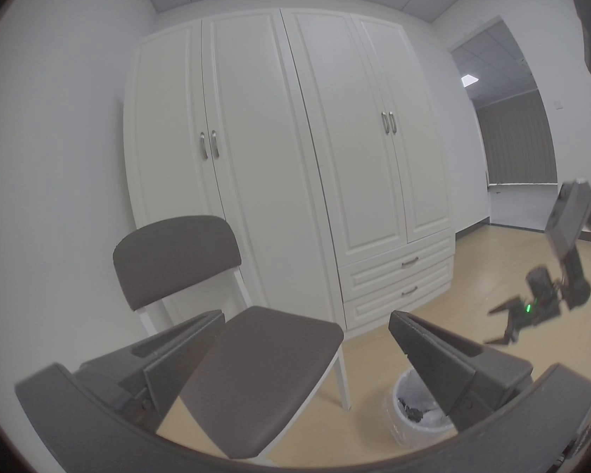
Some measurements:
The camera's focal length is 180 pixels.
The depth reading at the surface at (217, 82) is 56.6cm.
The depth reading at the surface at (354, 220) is 76.1cm.
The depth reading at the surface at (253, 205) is 68.4cm.
